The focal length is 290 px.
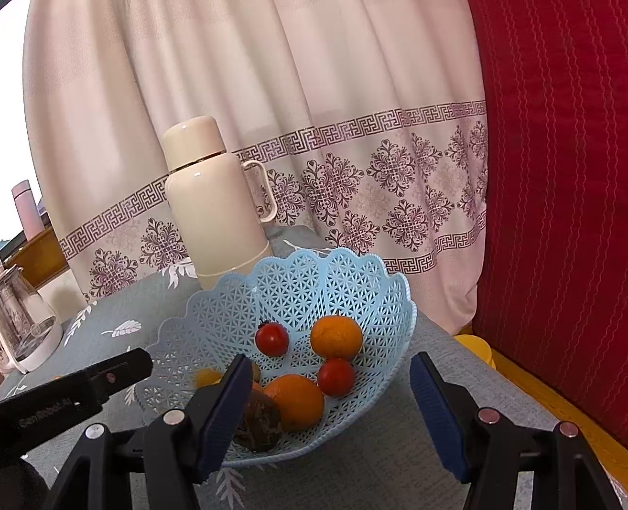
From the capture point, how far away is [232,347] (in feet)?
0.863

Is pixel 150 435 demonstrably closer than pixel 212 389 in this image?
Yes

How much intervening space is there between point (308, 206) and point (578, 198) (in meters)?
0.730

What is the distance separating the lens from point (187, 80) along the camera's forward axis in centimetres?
52.2

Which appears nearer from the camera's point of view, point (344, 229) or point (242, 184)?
point (242, 184)

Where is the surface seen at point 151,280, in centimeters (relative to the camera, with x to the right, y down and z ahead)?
(-32.6, 4.4, 52.5)

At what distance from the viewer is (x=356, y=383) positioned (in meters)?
0.188

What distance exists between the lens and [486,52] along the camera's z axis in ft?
2.272

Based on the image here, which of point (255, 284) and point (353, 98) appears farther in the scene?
point (353, 98)

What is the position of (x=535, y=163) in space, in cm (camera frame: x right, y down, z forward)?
(64.8, -29.2, 66.3)

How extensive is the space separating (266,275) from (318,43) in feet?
2.013

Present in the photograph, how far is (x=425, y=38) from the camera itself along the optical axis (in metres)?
0.638

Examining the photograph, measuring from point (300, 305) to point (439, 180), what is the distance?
26.61 inches

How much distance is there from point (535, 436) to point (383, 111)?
728mm

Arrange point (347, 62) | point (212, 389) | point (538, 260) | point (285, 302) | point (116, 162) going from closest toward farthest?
point (212, 389) → point (285, 302) → point (116, 162) → point (347, 62) → point (538, 260)

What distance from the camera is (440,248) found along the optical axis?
847 millimetres

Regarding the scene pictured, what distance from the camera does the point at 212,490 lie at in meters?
0.135

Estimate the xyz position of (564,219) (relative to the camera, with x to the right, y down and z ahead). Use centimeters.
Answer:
(70.0, -12.2, 60.3)

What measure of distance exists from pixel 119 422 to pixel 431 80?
95.9cm

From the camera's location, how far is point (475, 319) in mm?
1041

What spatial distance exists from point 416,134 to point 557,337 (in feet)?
2.518

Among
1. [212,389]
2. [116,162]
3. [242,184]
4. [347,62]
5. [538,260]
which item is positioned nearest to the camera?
[212,389]

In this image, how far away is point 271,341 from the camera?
0.234 metres
